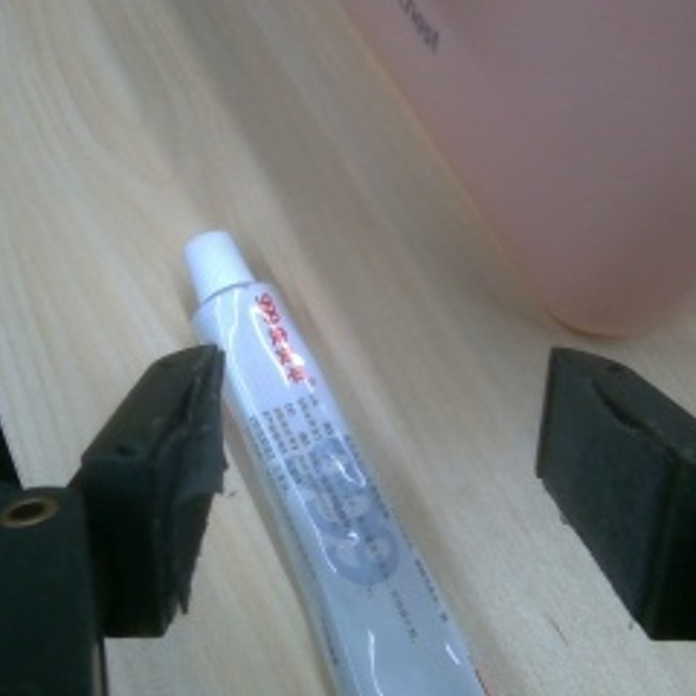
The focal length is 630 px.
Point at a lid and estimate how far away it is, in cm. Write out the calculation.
Pixel: (218, 271)
Endpoints: (190, 272), (239, 252)
Apparent span = sqrt((239 - 190)^2 + (272 - 252)^2) = 53 px
Real span: about 1.2 cm
Depth = focal length * real span / apparent span = 630 * 1.2 / 53 = 14.3 cm
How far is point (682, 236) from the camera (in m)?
0.125
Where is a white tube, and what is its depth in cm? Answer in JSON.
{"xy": [387, 630], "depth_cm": 12.2}
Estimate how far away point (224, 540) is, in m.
0.144
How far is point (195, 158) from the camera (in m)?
0.178
